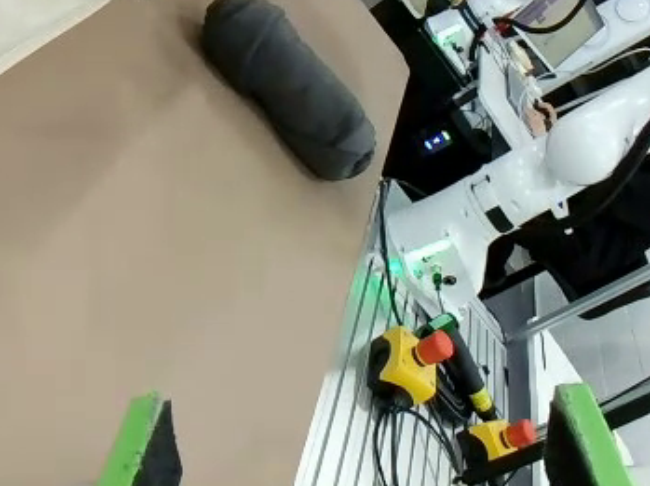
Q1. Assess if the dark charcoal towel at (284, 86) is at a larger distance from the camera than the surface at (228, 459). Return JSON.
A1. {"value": true}

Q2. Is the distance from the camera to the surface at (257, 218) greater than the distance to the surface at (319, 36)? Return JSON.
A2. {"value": false}

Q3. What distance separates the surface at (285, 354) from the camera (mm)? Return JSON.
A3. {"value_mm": 498}

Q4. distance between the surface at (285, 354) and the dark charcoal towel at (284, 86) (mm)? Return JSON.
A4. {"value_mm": 247}

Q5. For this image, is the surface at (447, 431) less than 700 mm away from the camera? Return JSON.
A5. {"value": false}

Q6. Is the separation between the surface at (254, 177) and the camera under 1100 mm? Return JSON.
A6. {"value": true}

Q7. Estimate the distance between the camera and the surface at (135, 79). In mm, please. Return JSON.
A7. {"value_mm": 503}

